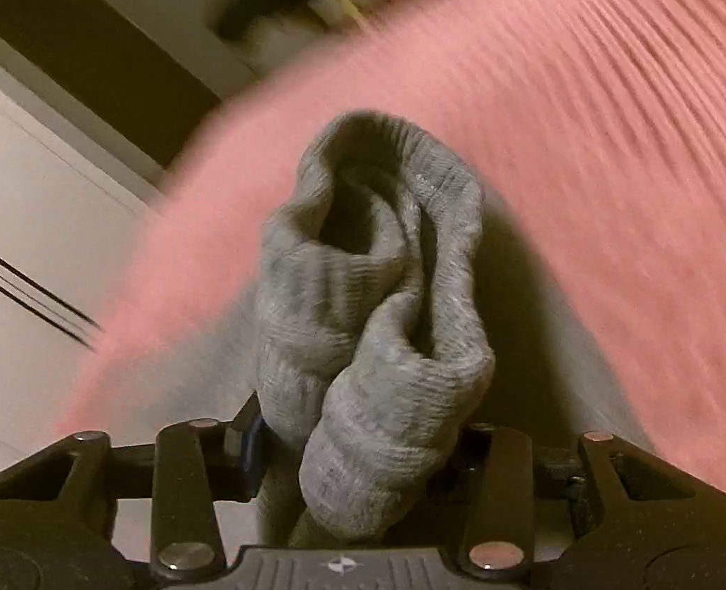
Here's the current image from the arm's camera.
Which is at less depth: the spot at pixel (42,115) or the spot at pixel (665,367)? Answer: the spot at pixel (665,367)
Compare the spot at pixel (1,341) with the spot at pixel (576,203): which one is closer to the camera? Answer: the spot at pixel (576,203)
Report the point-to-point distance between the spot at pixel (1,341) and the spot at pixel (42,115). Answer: roughly 0.65 metres
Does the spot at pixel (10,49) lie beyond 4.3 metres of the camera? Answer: no
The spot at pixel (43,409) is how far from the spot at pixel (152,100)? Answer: roughly 1.93 metres
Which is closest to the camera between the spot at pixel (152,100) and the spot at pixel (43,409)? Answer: the spot at pixel (43,409)
